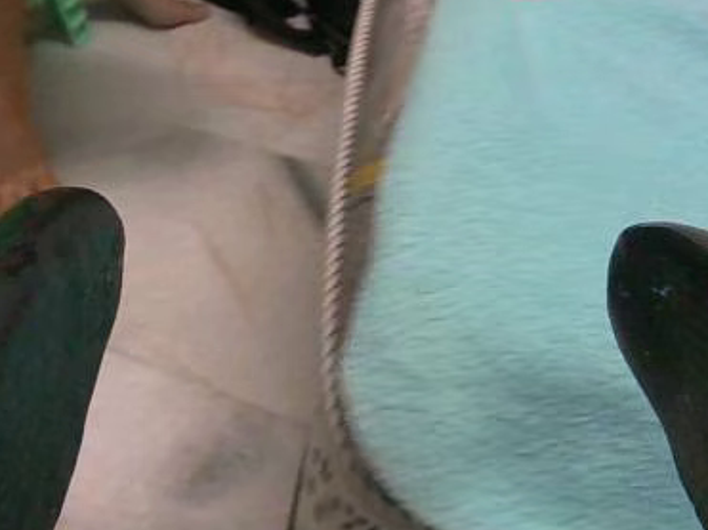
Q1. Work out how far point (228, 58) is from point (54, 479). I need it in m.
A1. about 0.982m

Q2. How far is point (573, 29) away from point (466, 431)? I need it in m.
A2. about 0.183m

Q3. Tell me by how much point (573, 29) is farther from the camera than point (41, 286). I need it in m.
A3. about 0.231m

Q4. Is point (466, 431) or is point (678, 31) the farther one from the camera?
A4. point (678, 31)

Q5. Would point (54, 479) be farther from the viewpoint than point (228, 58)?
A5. no

